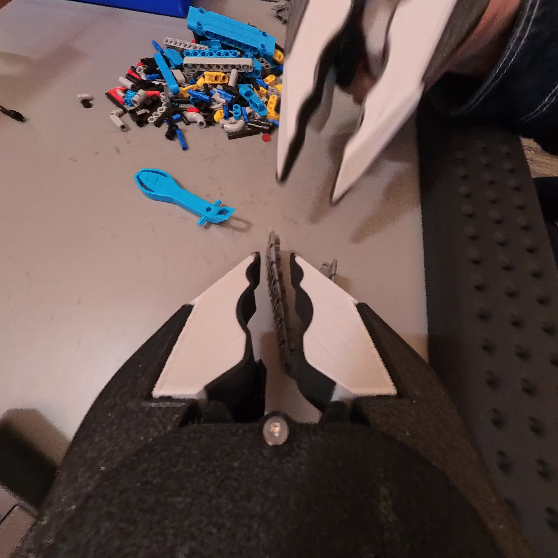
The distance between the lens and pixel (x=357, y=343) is 7.7 centimeters.
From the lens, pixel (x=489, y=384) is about 14.6 centimeters away.
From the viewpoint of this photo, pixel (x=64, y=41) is 26.3 centimeters away.
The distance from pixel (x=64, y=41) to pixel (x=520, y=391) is 53.0 centimeters.
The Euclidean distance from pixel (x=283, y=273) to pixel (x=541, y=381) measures 18.1 centimeters.
